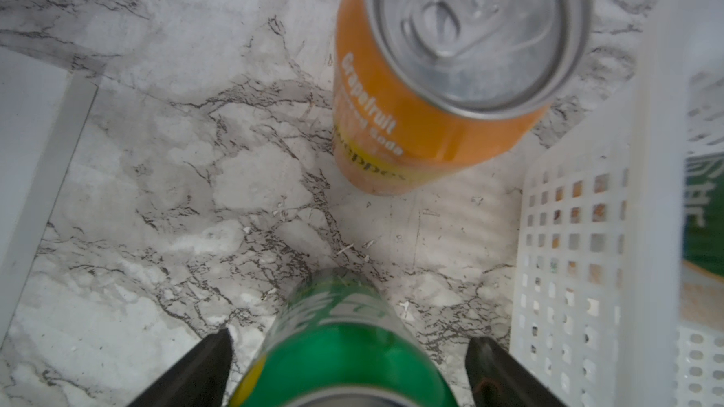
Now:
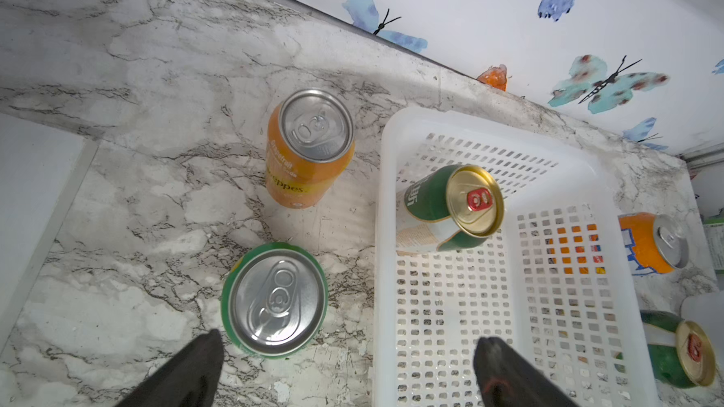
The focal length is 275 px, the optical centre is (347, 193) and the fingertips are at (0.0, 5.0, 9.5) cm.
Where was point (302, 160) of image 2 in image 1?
[423, 109]
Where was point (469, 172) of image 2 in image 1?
out of view
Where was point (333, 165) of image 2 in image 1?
[501, 131]
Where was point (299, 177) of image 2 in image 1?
[408, 154]
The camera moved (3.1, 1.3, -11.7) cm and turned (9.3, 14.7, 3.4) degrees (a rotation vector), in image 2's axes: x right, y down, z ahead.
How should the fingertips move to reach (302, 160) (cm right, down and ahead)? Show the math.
In image 1: (423, 109)
Lens distortion: small
With the camera's turn undone = (423, 109) rotated by (-9.3, -14.7, -3.4) degrees = (346, 156)
Shift in x = 346 − 302 = 44 px
Pixels from centre = 346 − 347 = -1 px
Depth = (focal length × move right − pixels from centre × move ahead) ÷ shift = (275 × 3.1 − (-1) × (-11.7)) ÷ 44 = (852.5 − 11.7) ÷ 44 = 840.8 ÷ 44 = 19.1 cm
Right of the camera ≈ -3.2 cm
Down from the camera ≈ -2.1 cm
From the fingertips = (right, down, depth) − fingertips = (-3.2, -2.1, 19.1) − (0.0, 5.0, 9.5) = (-3.2, -7.1, 9.6) cm
Would the fingertips close on that exact spot? no
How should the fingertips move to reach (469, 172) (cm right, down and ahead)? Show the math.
In image 1: out of view, so can't triangulate
Depth by eye ≈ 21.4 cm
Right of the camera = (x − centre x) × depth ÷ focal length = (469 − 347) × 21.4 ÷ 275 = 9.5 cm
Down from the camera = (y − centre y) × depth ÷ focal length = (172 − 193) × 21.4 ÷ 275 = -1.6 cm
From the fingertips = (right, down, depth) − fingertips = (9.5, -1.6, 21.4) − (0.0, 5.0, 9.5) = (9.5, -6.6, 11.9) cm
Would the fingertips close on that exact spot? no
